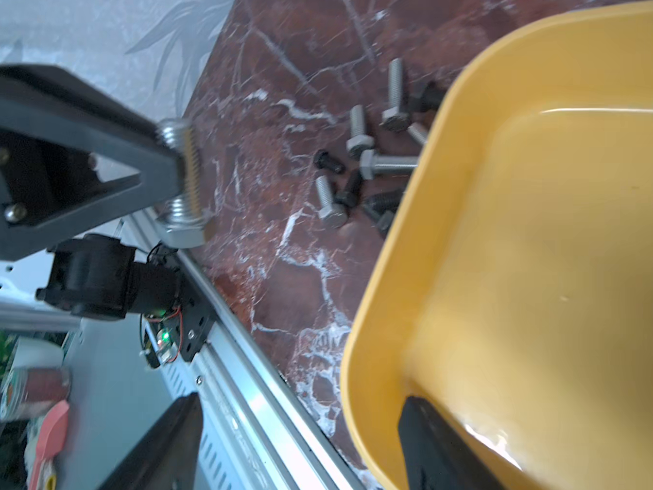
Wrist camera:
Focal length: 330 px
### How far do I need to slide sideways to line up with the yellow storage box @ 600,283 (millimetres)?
163 to the right

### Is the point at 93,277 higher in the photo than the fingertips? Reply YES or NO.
YES.

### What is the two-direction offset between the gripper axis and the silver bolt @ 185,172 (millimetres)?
46 to the left / 46 up

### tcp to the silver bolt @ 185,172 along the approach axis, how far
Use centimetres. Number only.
6.4

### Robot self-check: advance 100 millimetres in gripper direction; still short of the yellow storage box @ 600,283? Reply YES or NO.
NO.

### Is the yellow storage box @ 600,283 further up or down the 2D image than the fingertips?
Up.

